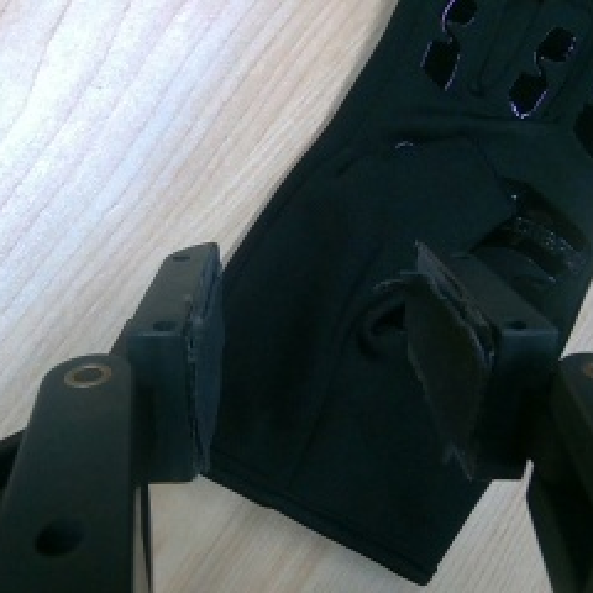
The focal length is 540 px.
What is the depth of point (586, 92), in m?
0.175
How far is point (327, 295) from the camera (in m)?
0.150
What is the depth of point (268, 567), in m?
0.153
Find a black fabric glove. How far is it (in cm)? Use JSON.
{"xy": [473, 154], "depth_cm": 16.6}
